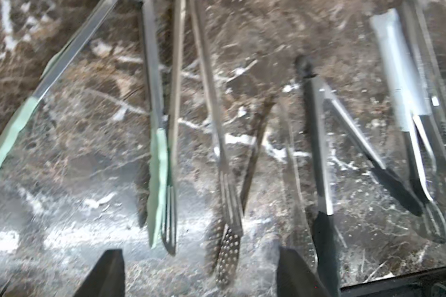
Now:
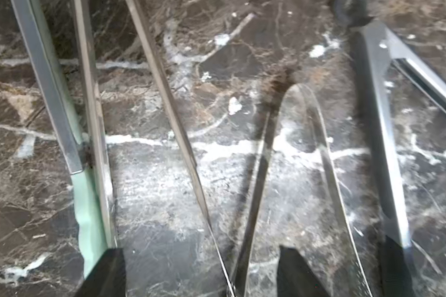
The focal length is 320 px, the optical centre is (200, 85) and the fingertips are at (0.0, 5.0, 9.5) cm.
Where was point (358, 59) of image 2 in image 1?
[308, 96]
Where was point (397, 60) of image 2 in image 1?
[327, 100]
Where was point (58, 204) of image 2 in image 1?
[130, 157]
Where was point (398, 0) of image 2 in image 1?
[327, 69]
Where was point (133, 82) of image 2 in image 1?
[188, 85]
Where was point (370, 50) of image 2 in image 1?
[315, 92]
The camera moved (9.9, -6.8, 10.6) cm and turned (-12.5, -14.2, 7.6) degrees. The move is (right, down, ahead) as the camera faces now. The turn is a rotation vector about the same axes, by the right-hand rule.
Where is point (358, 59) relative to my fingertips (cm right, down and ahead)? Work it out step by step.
In image 1: (308, 96)
Lens distortion: small, but non-square pixels can throw off triangulation
Depth by eye ≈ 20.1 cm
Right of the camera ≈ 10.0 cm
Down from the camera ≈ -1.5 cm
Offset = (right, down, depth) − fingertips = (10.0, -1.5, 20.1) − (0.0, 5.0, 9.5) = (10.0, -6.5, 10.6) cm
Between the fingers? no
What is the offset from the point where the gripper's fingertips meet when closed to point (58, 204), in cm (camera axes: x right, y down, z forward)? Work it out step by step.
In image 1: (130, 157)
Lens distortion: small
Corrected for the turn = (130, 157) rotated by (12.5, 14.2, -7.6) degrees = (216, 88)
Shift in x = 216 − 58 = 158 px
Pixels from centre = 216 − 200 = 16 px
Depth = (focal length × move right − pixels from centre × move ahead) ÷ shift = (320 × 9.9 − 16 × 10.6) ÷ 158 = (3168 − 169.6) ÷ 158 = 2998.4 ÷ 158 = 19.0 cm
Right of the camera ≈ -8.4 cm
Down from the camera ≈ 6.7 cm
Offset = (right, down, depth) − fingertips = (-8.4, 6.7, 19.0) − (0.0, 5.0, 9.5) = (-8.4, 1.7, 9.5) cm
Between the fingers? no
